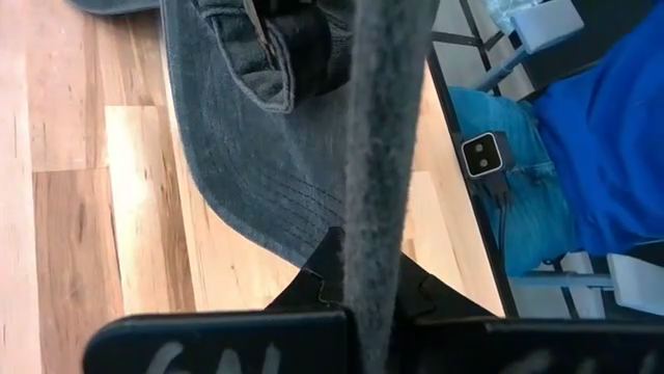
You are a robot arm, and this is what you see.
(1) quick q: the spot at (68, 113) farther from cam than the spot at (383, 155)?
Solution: yes
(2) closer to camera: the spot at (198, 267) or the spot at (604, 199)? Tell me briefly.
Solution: the spot at (198, 267)
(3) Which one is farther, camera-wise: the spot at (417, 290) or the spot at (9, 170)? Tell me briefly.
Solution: The spot at (9, 170) is deeper.
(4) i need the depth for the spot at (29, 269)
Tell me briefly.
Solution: Estimated at 208 mm.
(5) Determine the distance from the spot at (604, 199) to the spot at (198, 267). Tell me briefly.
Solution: Just about 809 mm.
